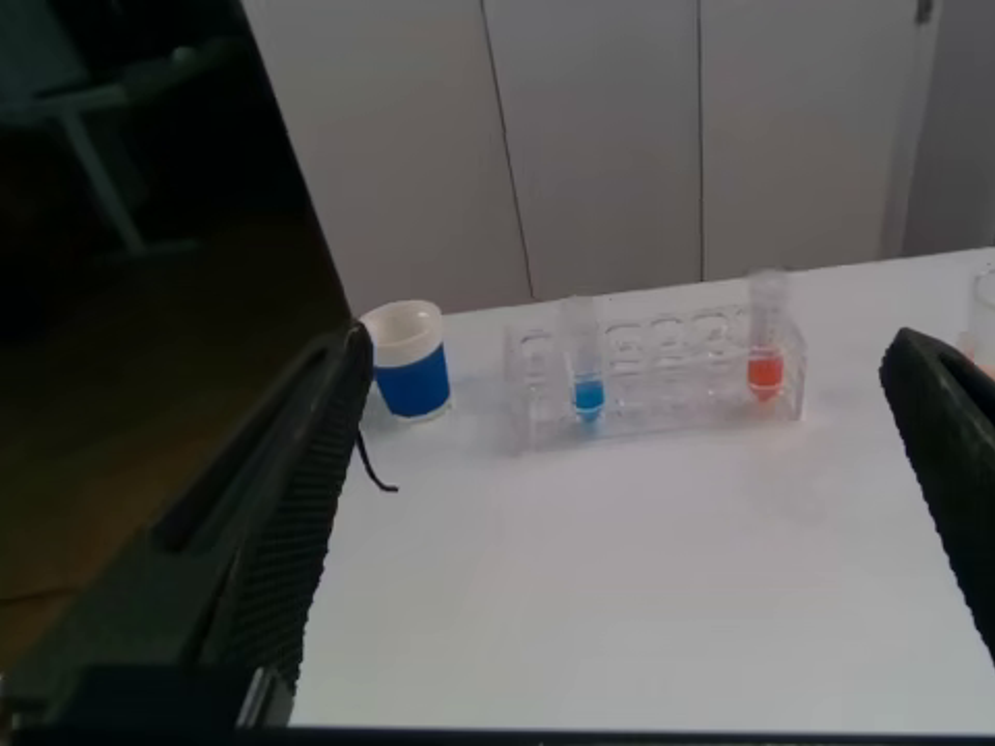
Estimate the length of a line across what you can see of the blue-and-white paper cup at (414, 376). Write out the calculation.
Real span ≈ 10.6 cm
Edges: (398, 303), (424, 418)
Span in the image = √((424 − 398)² + (418 − 303)²) = 118 px
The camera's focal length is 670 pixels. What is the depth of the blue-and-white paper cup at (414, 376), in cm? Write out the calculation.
Distance from the camera = focal length × real span ÷ span in the image = 670 × 10.6 ÷ 118 = 60.2 cm
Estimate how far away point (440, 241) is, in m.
1.400
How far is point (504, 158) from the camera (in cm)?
133.0
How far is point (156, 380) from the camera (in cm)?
223.1
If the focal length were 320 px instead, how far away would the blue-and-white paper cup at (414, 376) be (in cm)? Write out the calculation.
Distance from the camera = focal length × real span ÷ span in the image = 320 × 10.6 ÷ 118 = 28.7 cm
